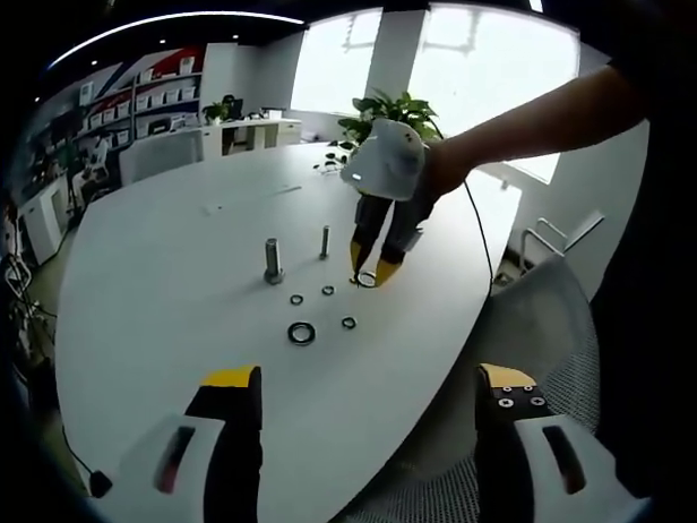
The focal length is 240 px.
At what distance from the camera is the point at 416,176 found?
21.2cm

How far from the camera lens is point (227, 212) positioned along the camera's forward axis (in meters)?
0.516

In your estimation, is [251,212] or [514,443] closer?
[514,443]

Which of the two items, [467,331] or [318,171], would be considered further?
[318,171]

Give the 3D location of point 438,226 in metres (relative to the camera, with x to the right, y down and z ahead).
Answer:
(0.236, -0.092, 0.594)

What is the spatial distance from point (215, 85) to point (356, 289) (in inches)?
220.56

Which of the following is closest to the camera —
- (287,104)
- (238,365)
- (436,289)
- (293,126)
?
(238,365)

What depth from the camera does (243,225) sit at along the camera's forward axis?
474 millimetres

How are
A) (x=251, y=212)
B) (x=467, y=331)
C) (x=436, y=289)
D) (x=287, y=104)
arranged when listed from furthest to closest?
(x=287, y=104) > (x=251, y=212) > (x=436, y=289) > (x=467, y=331)

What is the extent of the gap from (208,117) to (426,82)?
2.826 metres

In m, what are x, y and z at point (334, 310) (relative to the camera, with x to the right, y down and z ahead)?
(-0.020, 0.067, 0.323)

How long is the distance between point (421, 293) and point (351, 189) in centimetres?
46.0

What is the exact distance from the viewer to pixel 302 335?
28.3cm

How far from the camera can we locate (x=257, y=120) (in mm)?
2914

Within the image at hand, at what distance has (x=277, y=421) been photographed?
19.1cm

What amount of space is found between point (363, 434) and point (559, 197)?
2.605 metres

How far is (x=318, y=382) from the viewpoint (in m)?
0.235

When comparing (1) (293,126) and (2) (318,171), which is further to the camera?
(1) (293,126)

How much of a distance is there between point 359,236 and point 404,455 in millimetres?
267

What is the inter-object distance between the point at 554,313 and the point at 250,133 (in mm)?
3985

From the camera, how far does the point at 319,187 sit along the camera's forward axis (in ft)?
2.313

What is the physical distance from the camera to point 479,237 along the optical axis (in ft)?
1.937

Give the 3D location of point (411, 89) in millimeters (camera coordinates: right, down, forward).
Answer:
(713, -2053, 2246)
